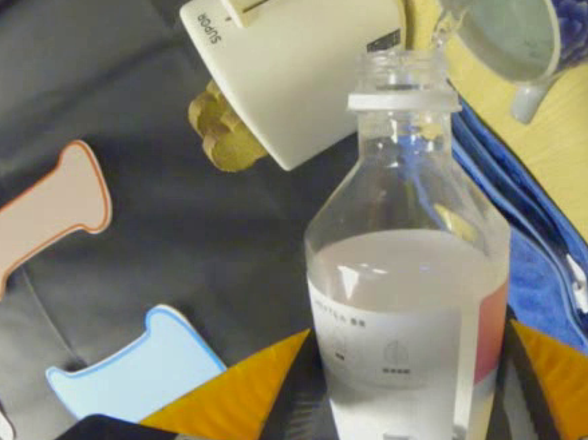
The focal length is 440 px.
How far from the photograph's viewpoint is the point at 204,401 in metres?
0.105

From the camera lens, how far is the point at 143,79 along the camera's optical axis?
46.2 cm

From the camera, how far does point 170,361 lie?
51.1cm

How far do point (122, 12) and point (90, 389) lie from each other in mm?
561

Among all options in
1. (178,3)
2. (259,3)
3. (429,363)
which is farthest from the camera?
(178,3)

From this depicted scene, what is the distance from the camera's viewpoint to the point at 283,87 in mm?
292

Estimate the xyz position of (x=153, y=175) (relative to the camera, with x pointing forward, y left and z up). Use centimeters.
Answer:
(50.7, 17.5, 5.5)

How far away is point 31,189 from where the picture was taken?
1.651 feet

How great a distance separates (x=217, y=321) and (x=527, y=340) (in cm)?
43.3

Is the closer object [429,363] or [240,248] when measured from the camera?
[429,363]

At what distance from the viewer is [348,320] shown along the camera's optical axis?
0.363 feet

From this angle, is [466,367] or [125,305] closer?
[466,367]

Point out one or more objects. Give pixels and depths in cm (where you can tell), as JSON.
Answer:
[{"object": "clear water bottle", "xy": [403, 293]}, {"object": "toaster", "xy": [291, 46], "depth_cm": 27.7}]

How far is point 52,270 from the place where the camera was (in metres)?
0.532

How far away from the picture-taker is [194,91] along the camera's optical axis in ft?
1.572

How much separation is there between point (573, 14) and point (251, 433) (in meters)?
0.150

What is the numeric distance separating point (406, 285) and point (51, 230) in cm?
55.0

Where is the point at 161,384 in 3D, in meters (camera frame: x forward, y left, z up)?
(0.512, 0.185, -0.248)
